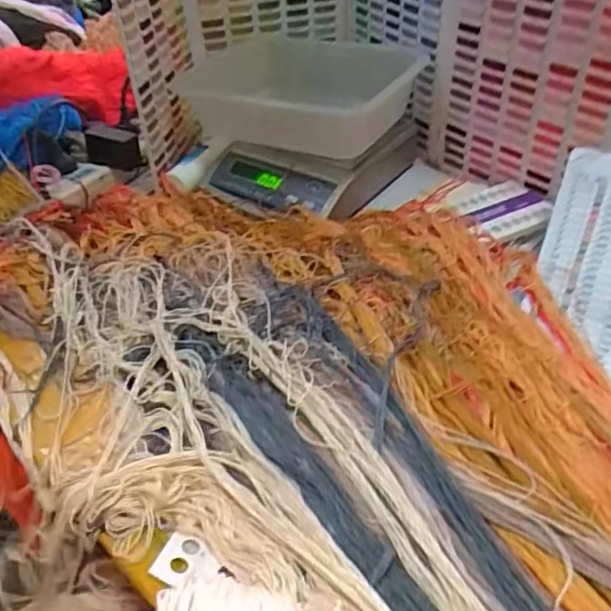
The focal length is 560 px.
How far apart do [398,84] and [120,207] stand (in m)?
0.36

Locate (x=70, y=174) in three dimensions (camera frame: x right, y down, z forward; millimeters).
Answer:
(-295, -164, 707)

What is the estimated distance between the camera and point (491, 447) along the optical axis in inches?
15.97

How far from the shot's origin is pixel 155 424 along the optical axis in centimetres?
45.2

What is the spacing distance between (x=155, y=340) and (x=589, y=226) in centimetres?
41.9

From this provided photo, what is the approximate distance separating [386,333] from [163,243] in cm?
28.5

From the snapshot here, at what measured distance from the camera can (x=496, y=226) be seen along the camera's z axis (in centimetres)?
59.3

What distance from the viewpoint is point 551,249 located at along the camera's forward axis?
1.795 feet

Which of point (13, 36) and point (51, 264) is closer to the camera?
point (51, 264)

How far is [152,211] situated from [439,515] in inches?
19.11

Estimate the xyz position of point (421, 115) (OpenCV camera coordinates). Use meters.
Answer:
(0.154, -0.253, 0.747)

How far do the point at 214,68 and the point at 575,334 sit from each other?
0.59 metres

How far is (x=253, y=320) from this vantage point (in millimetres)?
496

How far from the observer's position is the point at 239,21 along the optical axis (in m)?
0.79

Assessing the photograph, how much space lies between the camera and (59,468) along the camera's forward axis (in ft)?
1.43

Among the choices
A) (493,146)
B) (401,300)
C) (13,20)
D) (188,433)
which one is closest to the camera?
(188,433)

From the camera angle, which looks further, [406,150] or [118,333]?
[406,150]

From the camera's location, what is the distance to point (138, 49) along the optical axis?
632 millimetres

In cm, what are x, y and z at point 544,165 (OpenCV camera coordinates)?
(26.1, -15.3, 61.5)

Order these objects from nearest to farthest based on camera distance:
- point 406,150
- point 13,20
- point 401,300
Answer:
point 401,300 → point 406,150 → point 13,20

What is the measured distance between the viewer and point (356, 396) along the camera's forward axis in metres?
0.43

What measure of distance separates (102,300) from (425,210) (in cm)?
35.9

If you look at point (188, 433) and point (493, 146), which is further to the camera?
point (493, 146)
